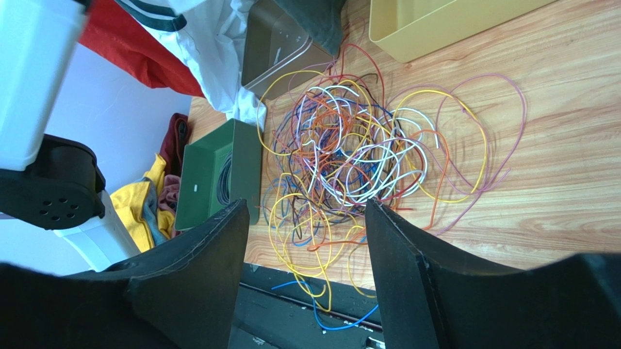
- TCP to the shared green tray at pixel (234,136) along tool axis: 303mm
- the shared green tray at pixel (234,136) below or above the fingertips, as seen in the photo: above
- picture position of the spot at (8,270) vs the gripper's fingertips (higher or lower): lower
